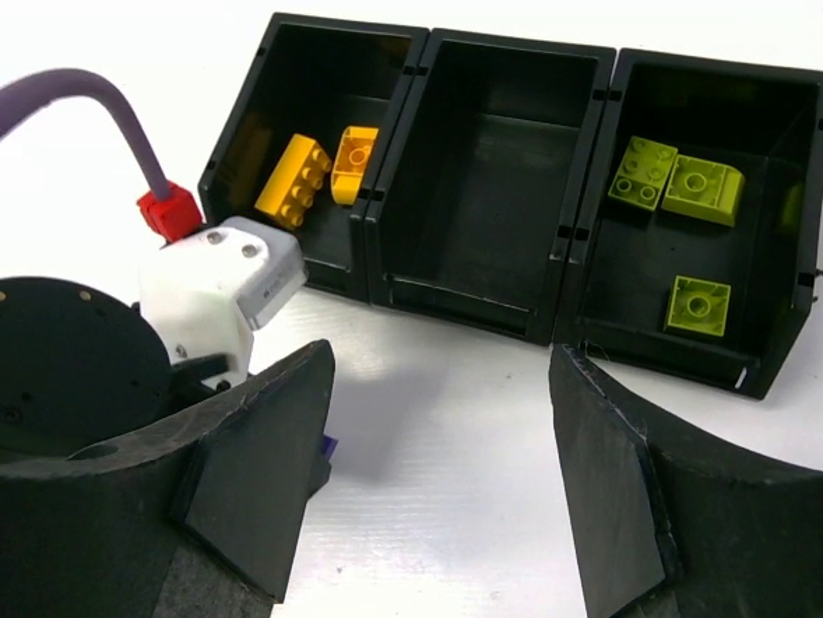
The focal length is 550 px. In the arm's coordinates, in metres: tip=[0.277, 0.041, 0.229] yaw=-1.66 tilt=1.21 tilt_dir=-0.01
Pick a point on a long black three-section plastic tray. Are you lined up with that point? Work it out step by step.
Long black three-section plastic tray: pixel (461, 308)
Going straight down, the gripper lands at: (524, 424)
Offset right in the image: about -0.032 m
Offset up in the image: about 0.067 m
Image right, in the arm's axes = (cos(yaw), sin(yaw)) = (cos(-1.66), sin(-1.66)) = (-0.089, -0.996)
Image up, in the arm's axes = (-sin(yaw), cos(yaw)) = (0.996, -0.089)
Move = offset right * image right + offset up * image up = -0.032 * (-0.089, -0.996) + 0.067 * (0.996, -0.089) = (0.070, 0.026) m
New position = tip + move = (0.277, 0.041) + (0.070, 0.026) = (0.347, 0.067) m
Length of the move = sqrt(0.070^2 + 0.026^2) = 0.075 m
Lined up (within 0.02 m)? 0.075 >= 0.02, so no
